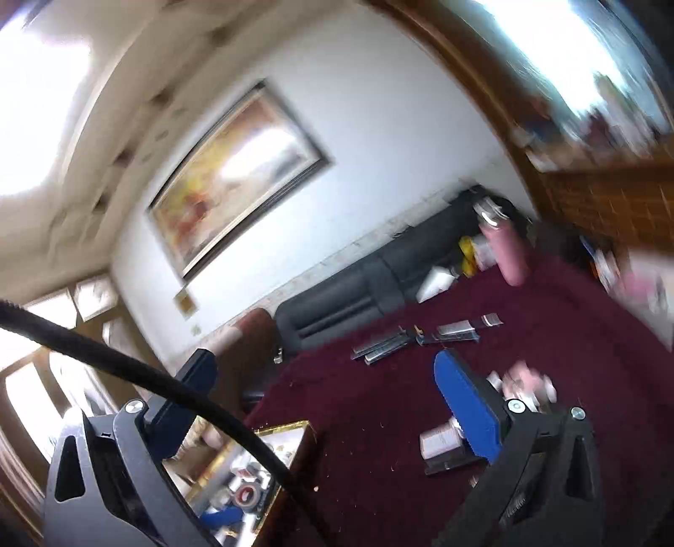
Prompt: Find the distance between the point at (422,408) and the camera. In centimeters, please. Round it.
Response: 34 centimeters

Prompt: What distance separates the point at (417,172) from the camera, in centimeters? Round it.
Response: 155 centimeters

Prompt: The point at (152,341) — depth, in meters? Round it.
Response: 2.87 meters

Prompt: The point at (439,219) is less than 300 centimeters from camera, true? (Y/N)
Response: Y

